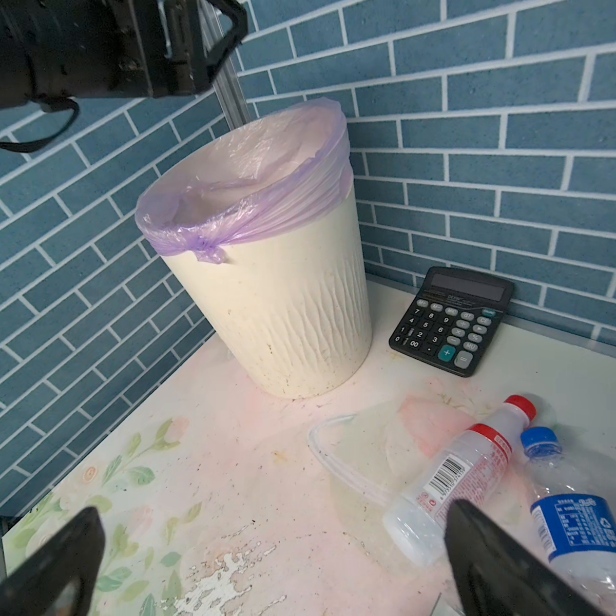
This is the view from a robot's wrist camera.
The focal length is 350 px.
Viewed from the camera, which direction does the blue-labelled bottle at pixel (574, 517) move if it trades places with the red-capped bottle at pixel (456, 475): left or right? Answer in JSON. Answer: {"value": "left"}
Would a small pan to the left move the red-capped bottle at pixel (456, 475) closer to the edge of the picture? Answer in JSON. Answer: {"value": "yes"}
Which sideways direction, right or left, would not bring the gripper nearer to the blue-labelled bottle at pixel (574, 517) as the camera sees it? Answer in JSON. Answer: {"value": "left"}
